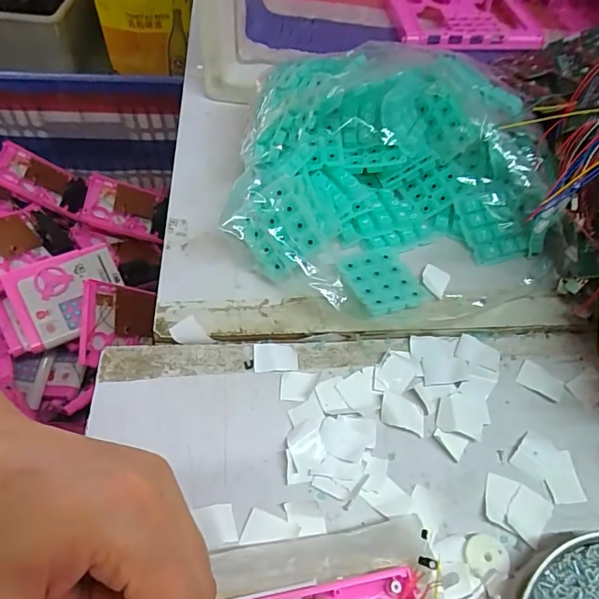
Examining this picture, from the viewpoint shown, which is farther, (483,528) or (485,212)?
(485,212)

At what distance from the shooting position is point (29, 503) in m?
0.155

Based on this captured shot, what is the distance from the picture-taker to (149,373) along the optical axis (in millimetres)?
318

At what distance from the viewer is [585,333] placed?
351mm

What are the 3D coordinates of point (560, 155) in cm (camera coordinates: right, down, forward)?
(19.0, -10.4, 34.8)

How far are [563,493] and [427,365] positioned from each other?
108 mm

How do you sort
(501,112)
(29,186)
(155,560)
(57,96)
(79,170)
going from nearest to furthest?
(155,560), (501,112), (29,186), (57,96), (79,170)

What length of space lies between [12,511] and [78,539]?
0.92 inches

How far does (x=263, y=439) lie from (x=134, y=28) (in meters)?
1.560

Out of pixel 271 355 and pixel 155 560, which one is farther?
pixel 271 355

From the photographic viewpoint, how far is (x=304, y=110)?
1.191 ft

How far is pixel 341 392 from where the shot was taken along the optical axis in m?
0.315

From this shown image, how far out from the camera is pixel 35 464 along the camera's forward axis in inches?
6.55

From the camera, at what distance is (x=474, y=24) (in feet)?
1.803

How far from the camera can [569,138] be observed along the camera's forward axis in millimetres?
344

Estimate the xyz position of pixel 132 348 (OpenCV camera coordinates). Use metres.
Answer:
(-0.114, 0.033, 0.326)

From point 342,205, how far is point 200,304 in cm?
13.2

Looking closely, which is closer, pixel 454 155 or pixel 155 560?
pixel 155 560

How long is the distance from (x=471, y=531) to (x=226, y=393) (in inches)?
6.54

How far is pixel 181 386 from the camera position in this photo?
1.033ft

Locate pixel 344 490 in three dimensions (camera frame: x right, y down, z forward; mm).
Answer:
(26, 111, 279)

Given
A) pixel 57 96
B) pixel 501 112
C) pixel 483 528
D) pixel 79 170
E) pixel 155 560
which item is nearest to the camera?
pixel 155 560
